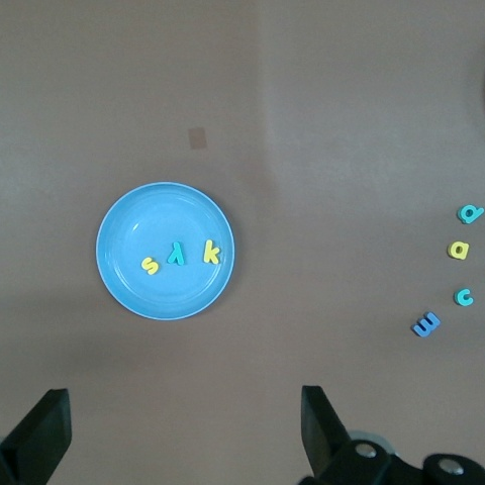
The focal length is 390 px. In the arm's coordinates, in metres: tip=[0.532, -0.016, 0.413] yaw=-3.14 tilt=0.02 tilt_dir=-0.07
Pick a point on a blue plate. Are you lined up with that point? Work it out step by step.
Blue plate: at (159, 216)
Where the gripper would land: (210, 264)
Gap right in the image ≈ -0.073 m
Gap up in the image ≈ 0.071 m
Image right, in the arm's axes = (cos(yaw), sin(yaw)) = (cos(-3.14), sin(-3.14)) = (-1.000, -0.002)
Image up, in the arm's axes = (-sin(yaw), cos(yaw)) = (0.002, -1.000)
Move = gap right · image right + gap up · image up = -0.073 · (-1.000, -0.002) + 0.071 · (0.002, -1.000) = (0.073, -0.071) m
New position = tip + move = (0.532, -0.016) + (0.073, -0.071) = (0.605, -0.087) m
Length of the move = √(0.073² + (-0.071)²) = 0.102 m
Lined up (within 0.02 m)? 0.102 ≥ 0.02, so no
